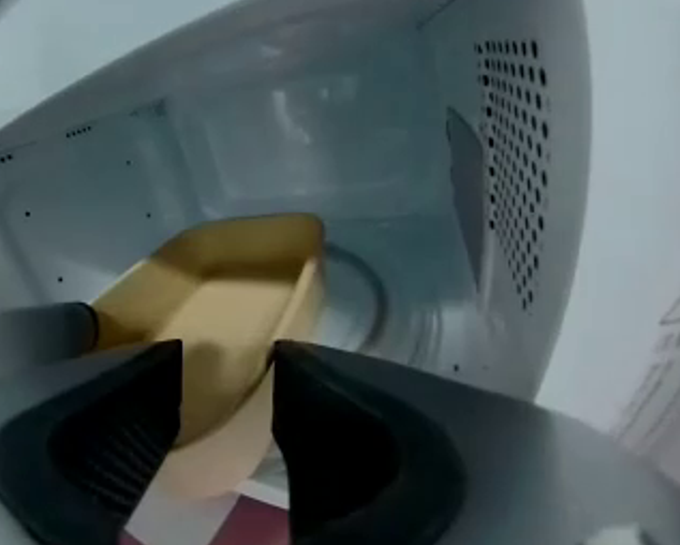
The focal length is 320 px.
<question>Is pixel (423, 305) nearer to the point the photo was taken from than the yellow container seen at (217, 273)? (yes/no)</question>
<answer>no</answer>
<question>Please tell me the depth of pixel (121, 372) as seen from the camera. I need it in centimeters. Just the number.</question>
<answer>7.2</answer>
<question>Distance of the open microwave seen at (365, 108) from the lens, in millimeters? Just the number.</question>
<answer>283</answer>
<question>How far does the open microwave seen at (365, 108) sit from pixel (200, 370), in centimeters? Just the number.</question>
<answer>25.8</answer>
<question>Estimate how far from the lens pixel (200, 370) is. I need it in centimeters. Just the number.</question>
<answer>14.7</answer>
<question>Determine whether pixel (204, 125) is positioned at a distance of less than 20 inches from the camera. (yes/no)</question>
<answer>yes</answer>
